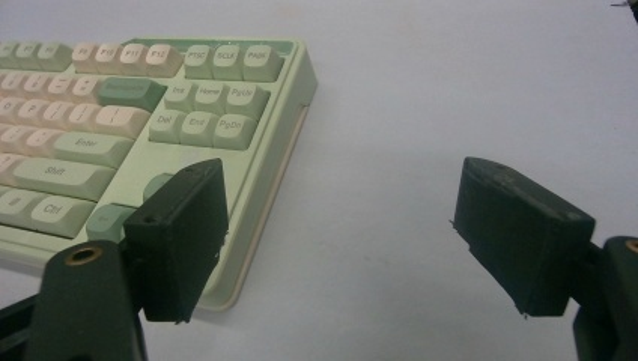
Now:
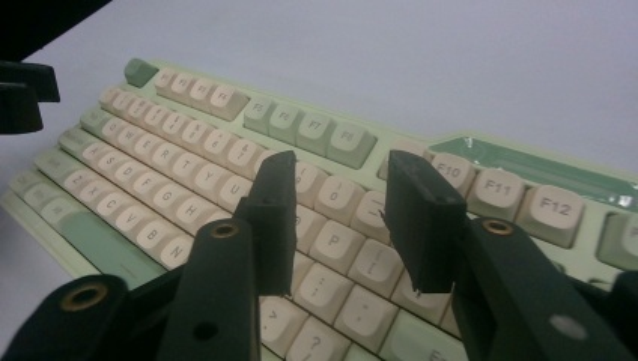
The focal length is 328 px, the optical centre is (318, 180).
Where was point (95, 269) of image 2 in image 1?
out of view
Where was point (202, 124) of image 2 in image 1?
out of view
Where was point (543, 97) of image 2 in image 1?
[224, 23]
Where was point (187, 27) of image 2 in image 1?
out of view
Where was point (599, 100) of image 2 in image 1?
[254, 18]
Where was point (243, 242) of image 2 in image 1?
on the gripper
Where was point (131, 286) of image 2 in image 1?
out of view
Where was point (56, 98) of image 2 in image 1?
out of view
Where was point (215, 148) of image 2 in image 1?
out of view
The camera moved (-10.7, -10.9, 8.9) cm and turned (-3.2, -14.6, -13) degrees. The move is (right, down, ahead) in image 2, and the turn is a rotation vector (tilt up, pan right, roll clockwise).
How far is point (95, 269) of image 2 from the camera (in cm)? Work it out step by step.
Match in image 1: out of view, so can't triangulate
Estimated depth ≈ 15.9 cm
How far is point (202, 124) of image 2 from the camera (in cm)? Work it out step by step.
Match in image 1: out of view, so can't triangulate
Estimated depth ≈ 18.5 cm
